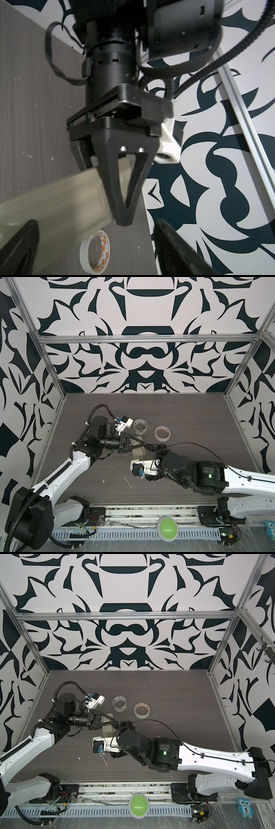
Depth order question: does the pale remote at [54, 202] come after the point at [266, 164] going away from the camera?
no

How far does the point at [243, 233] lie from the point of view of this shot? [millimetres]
The camera is 601 millimetres from the point at [243, 233].

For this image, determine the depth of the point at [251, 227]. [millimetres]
I'd estimate 596 millimetres.

